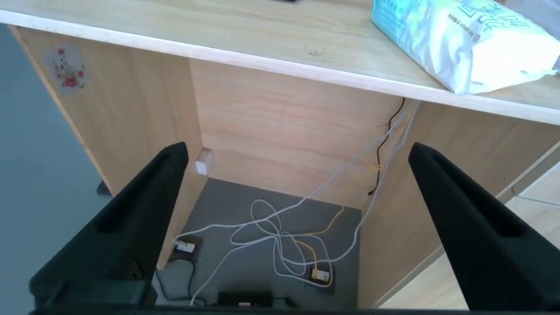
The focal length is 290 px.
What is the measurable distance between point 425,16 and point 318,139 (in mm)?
675

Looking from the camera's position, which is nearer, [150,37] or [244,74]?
[150,37]

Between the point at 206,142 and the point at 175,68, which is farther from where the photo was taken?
the point at 206,142

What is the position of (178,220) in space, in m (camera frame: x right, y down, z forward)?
(-0.387, 0.220, 1.078)

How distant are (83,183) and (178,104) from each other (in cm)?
73.4

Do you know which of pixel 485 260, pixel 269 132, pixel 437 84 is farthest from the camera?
pixel 269 132

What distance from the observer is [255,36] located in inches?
14.39

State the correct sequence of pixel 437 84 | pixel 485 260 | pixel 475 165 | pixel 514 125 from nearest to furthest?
pixel 485 260
pixel 437 84
pixel 514 125
pixel 475 165

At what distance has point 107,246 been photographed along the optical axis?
0.08 m

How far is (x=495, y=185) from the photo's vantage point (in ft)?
1.49

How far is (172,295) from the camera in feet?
3.28

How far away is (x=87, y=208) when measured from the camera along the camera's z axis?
1185 millimetres

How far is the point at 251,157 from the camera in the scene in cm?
113.1

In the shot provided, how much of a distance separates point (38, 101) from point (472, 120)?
193.5 cm

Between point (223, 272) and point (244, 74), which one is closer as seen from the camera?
point (244, 74)

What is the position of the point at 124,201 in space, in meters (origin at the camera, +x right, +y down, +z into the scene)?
(-0.050, 0.013, 0.091)

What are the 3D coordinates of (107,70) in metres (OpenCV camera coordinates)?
(-0.343, -0.178, 0.564)

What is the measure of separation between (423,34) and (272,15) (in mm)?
205

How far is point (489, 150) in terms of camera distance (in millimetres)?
484

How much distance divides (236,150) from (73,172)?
0.79m

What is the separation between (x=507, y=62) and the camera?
0.28m

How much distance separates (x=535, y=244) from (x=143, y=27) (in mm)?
417

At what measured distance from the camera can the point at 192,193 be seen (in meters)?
1.15
